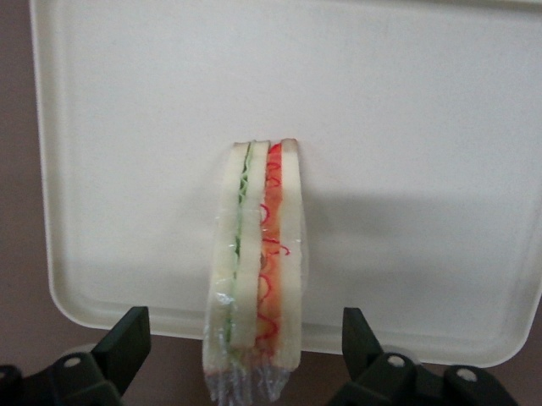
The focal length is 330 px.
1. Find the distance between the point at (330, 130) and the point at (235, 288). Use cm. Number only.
13.4
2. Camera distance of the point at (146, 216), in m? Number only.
0.253
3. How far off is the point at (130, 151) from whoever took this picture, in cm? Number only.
24.2
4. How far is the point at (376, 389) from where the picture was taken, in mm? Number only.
90
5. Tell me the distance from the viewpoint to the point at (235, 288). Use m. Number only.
0.160
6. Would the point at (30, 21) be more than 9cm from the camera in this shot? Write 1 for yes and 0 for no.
1
